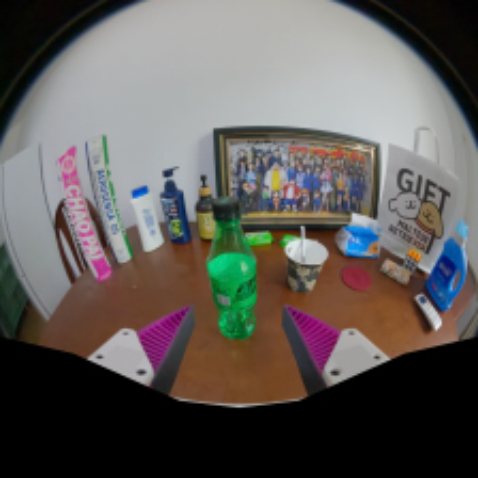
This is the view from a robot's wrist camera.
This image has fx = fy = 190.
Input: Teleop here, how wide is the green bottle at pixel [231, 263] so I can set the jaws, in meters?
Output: 0.057
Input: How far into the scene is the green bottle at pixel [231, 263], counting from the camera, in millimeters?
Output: 216
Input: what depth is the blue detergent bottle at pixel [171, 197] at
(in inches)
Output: 20.3
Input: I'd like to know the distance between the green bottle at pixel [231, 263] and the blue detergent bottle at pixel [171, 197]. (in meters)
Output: 0.386
